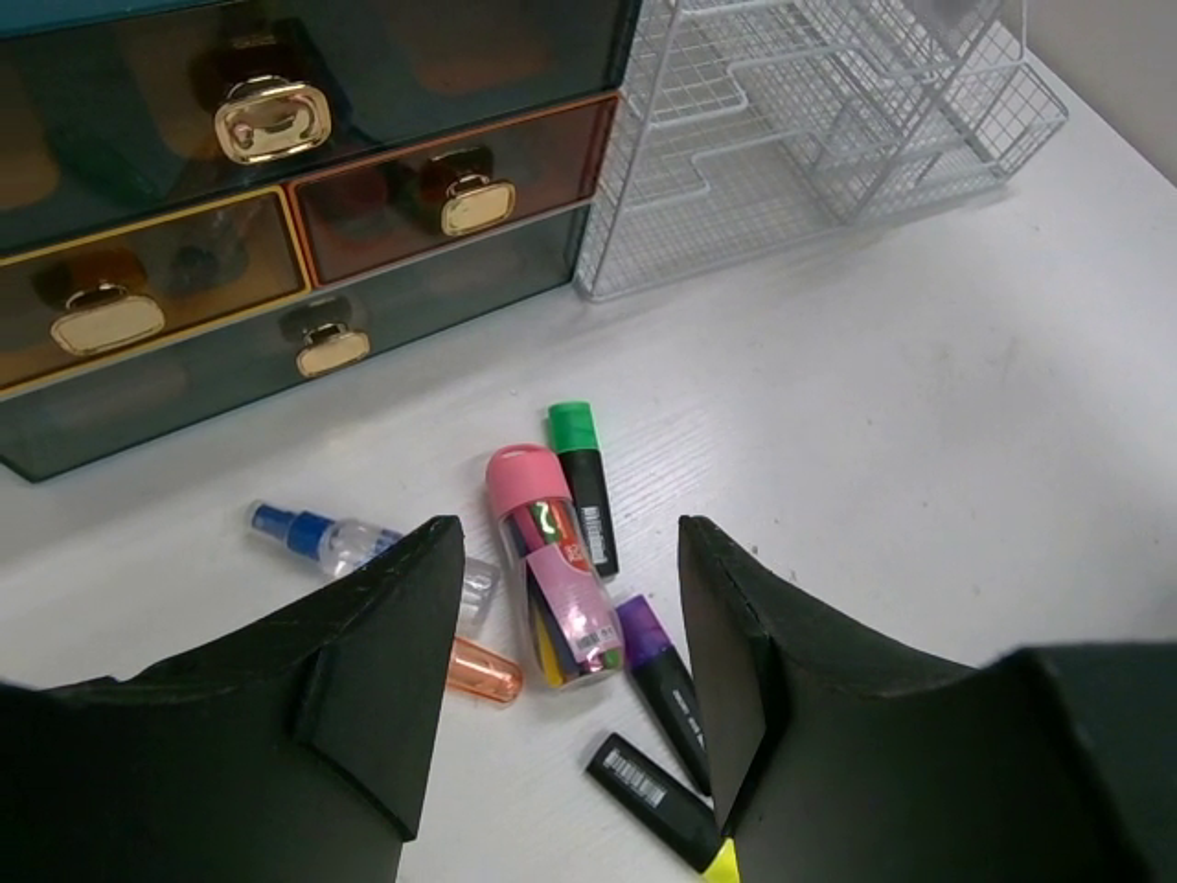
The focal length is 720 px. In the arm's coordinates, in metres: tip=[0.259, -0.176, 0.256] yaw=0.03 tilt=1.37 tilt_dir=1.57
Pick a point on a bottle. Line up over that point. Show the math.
Bottle: at (571, 617)
Going straight down, the gripper lands at: (507, 704)
Gap right in the image ≈ 0.027 m
Gap up in the image ≈ 0.035 m
Image right, in the arm's axes = (cos(yaw), sin(yaw)) = (cos(0.03), sin(0.03)) = (1.000, 0.030)
Image up, in the arm's axes = (-sin(yaw), cos(yaw)) = (-0.030, 1.000)
Move = gap right · image right + gap up · image up = 0.027 · (1.000, 0.030) + 0.035 · (-0.030, 1.000) = (0.026, 0.036) m
Goal = tip + move = (0.259, -0.176) + (0.026, 0.036) = (0.285, -0.140) m
Distance to move = √(0.026² + 0.036²) = 0.044 m
Lined up to begin with (within 0.02 m)? 0.044 ≥ 0.02, so no
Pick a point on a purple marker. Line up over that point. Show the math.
Purple marker: at (655, 666)
Going straight down, the gripper lands at: (507, 704)
Gap right in the image ≈ 0.076 m
Gap up in the image ≈ 0.019 m
Image right, in the arm's axes = (cos(yaw), sin(yaw)) = (cos(0.03), sin(0.03)) = (1.000, 0.030)
Image up, in the arm's axes = (-sin(yaw), cos(yaw)) = (-0.030, 1.000)
Move = gap right · image right + gap up · image up = 0.076 · (1.000, 0.030) + 0.019 · (-0.030, 1.000) = (0.075, 0.021) m
Goal = tip + move = (0.259, -0.176) + (0.075, 0.021) = (0.334, -0.155) m
Distance to move = √(0.075² + 0.021²) = 0.078 m
Lined up to begin with (within 0.02 m)? 0.078 ≥ 0.02, so no
